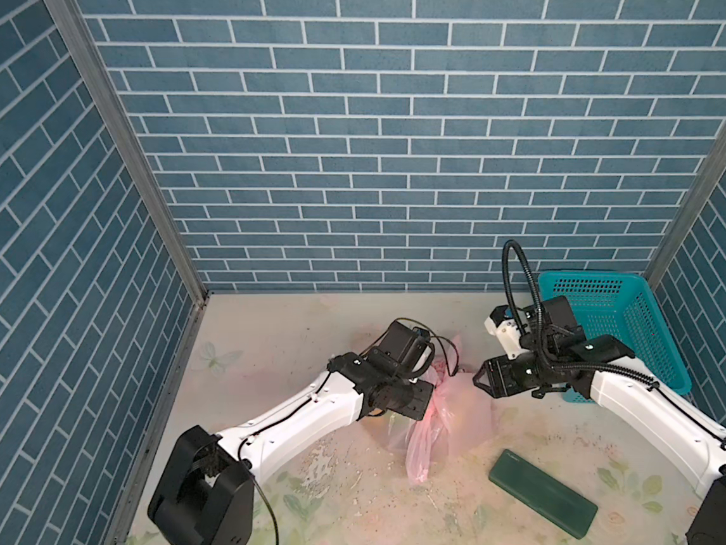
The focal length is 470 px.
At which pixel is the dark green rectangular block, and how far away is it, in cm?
(559, 503), 87.3 cm
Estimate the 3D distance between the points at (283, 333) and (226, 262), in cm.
24.8
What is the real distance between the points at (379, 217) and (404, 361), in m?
0.522
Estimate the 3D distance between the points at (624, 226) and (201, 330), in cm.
107.4
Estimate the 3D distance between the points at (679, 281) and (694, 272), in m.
0.066
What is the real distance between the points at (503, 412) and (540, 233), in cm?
45.0
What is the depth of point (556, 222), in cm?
111.3
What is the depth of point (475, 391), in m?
1.045
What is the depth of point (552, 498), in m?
0.879
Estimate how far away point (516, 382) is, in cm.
75.9
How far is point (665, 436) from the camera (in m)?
0.514
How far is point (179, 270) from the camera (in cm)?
118.9
